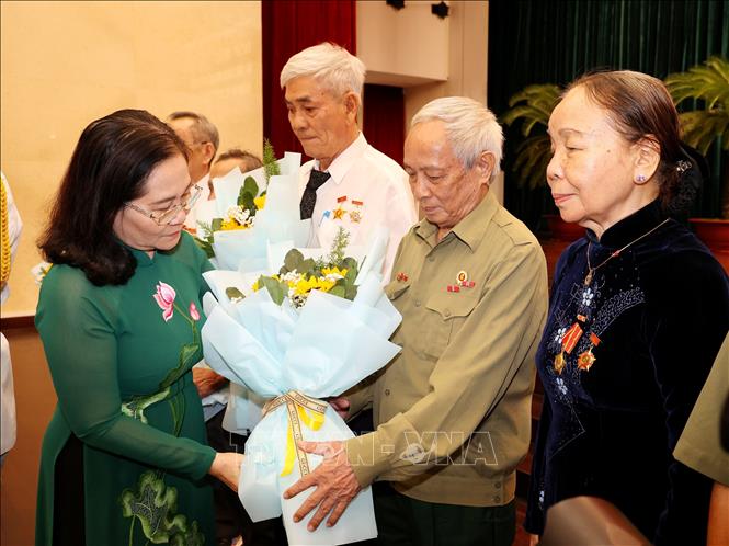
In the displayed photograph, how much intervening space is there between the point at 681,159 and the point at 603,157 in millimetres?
169

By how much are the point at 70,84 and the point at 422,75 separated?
4.84 metres

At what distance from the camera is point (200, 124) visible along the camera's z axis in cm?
364

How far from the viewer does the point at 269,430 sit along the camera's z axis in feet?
4.84

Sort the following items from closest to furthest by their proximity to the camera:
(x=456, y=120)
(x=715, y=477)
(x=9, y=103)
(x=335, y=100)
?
(x=715, y=477), (x=456, y=120), (x=335, y=100), (x=9, y=103)

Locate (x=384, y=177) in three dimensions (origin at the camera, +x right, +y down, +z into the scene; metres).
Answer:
(0.08, -0.38, 2.67)

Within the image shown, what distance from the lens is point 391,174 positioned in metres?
2.70

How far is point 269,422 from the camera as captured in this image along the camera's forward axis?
149 centimetres

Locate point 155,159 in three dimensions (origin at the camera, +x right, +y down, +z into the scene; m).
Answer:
(-0.48, -0.26, 1.55)

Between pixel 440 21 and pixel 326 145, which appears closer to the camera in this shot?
pixel 326 145

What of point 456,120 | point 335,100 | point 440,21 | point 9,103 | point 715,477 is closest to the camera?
point 715,477

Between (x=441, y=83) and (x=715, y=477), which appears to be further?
(x=441, y=83)

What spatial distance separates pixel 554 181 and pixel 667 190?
8.9 inches

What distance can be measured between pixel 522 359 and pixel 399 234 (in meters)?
1.02

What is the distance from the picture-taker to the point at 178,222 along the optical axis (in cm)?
162

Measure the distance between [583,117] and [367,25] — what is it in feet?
23.2

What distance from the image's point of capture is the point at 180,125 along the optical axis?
3.65 metres

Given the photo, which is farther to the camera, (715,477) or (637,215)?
(637,215)

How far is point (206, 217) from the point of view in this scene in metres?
2.08

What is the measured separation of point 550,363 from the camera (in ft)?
4.93

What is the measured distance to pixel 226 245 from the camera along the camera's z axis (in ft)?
6.03

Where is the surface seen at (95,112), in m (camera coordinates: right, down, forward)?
(-1.98, -1.19, 4.99)

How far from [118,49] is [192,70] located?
1.83ft
